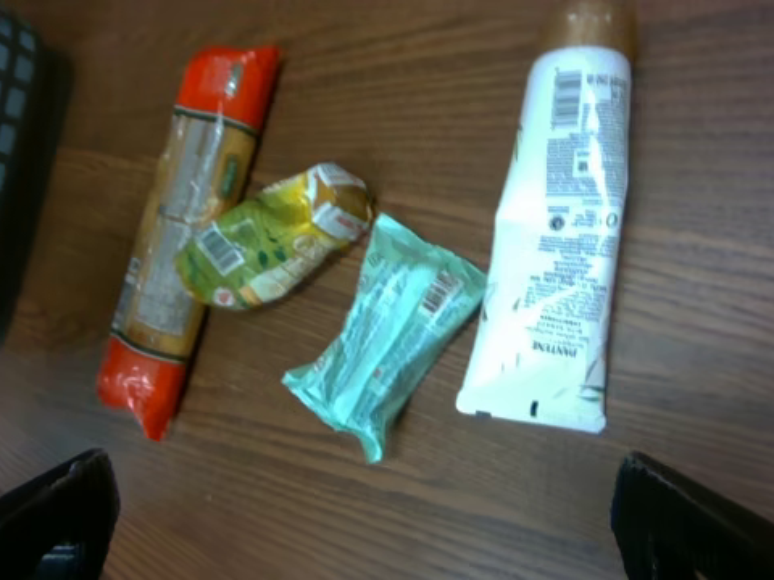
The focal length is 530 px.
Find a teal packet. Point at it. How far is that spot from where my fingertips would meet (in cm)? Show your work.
Where the fingertips would meet: at (360, 479), depth ≈ 9.5 cm
Teal packet: at (421, 284), depth ≈ 30.3 cm
Forward = object depth - fingertip depth = 30.3 - 9.5 = 20.8 cm
Right of the fingertips ≈ 3.5 cm
Down from the fingertips ≈ -3.7 cm
Total distance = sqrt(forward^2 + right^2 + down^2) = sqrt(20.8^2 + 3.5^2 + (-3.7)^2) = 21.4 cm
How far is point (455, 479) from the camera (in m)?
0.301
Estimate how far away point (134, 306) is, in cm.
40.3
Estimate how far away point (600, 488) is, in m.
0.264
